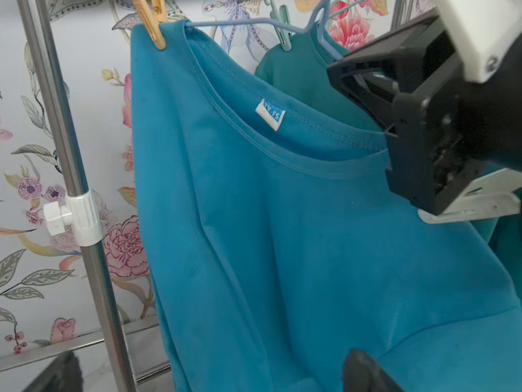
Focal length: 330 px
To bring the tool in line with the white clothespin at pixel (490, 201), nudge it right.
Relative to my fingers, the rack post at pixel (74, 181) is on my left.
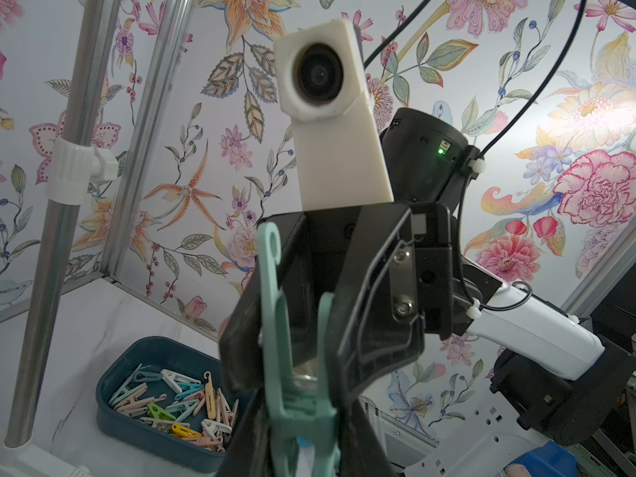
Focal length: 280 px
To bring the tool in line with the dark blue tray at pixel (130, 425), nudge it left.
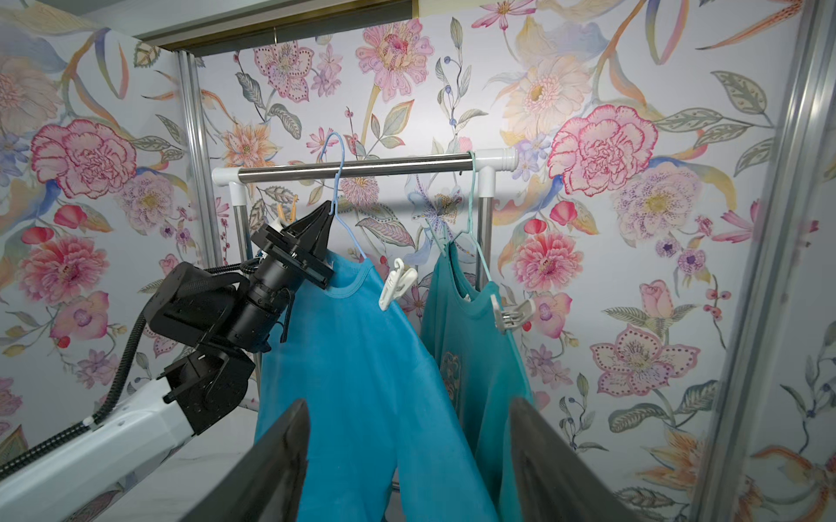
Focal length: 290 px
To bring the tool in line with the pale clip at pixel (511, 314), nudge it right.
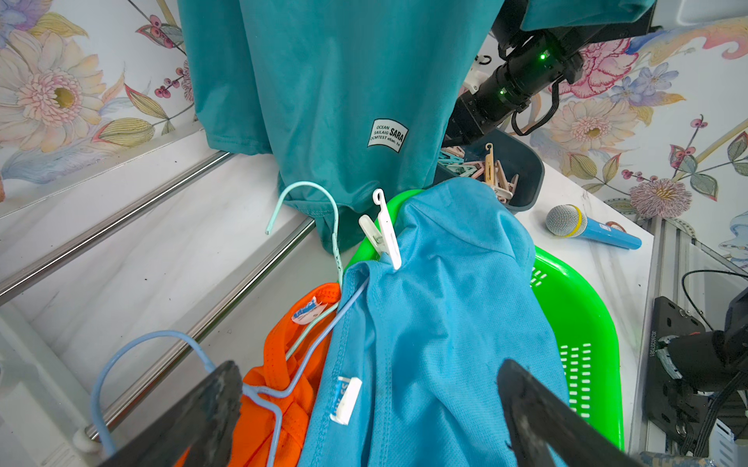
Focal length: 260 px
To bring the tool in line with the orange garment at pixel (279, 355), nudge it left.
